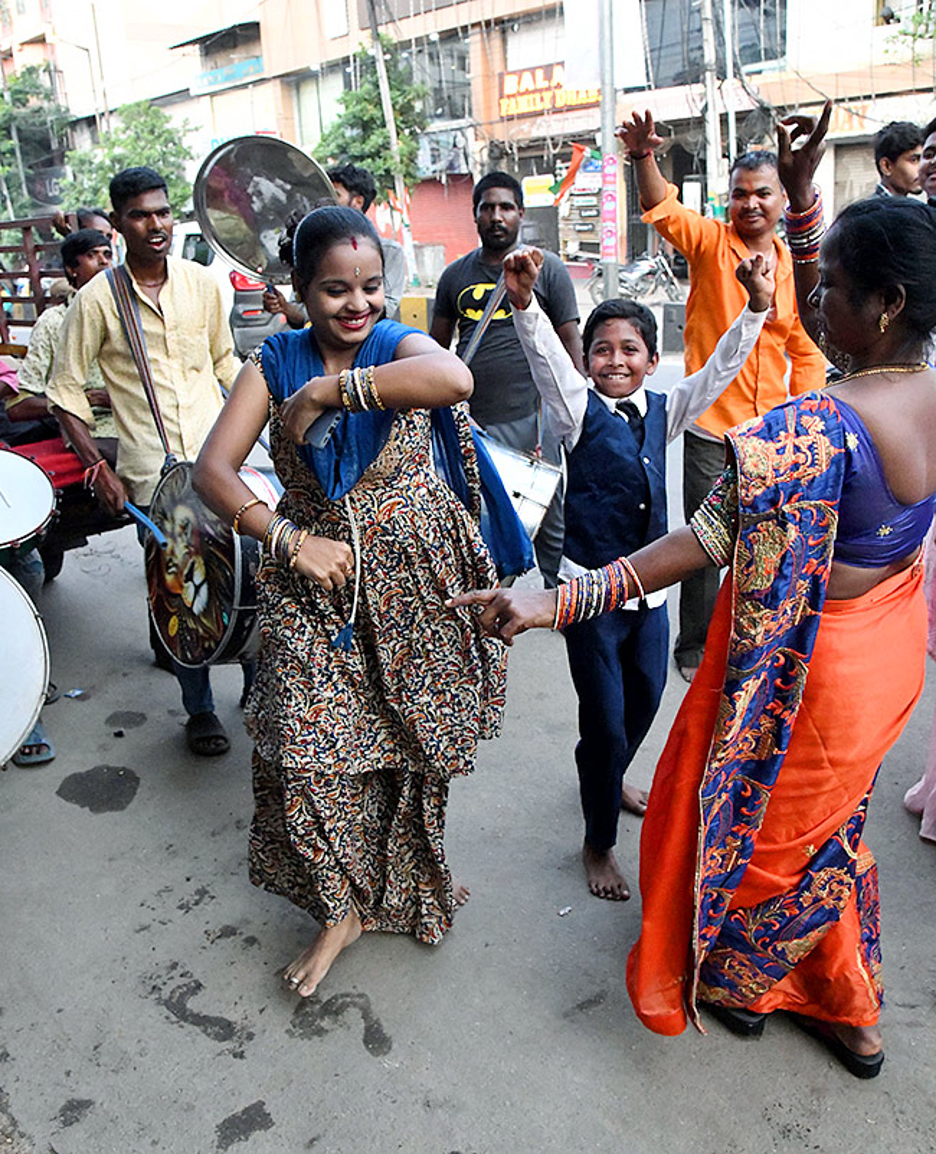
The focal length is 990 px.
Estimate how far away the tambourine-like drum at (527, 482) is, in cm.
307.6
